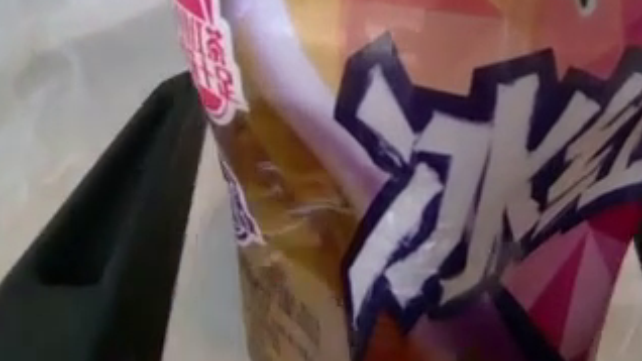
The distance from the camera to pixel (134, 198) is 94 millimetres.
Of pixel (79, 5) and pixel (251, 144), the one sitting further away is pixel (79, 5).
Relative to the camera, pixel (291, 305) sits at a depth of 85 millimetres.
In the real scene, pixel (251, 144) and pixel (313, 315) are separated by 23 millimetres, point to point.
